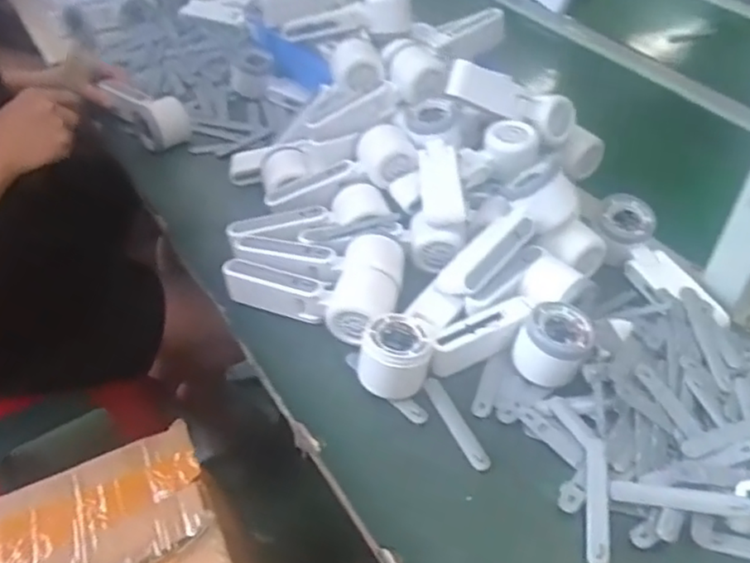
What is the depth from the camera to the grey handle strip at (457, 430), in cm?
54.2
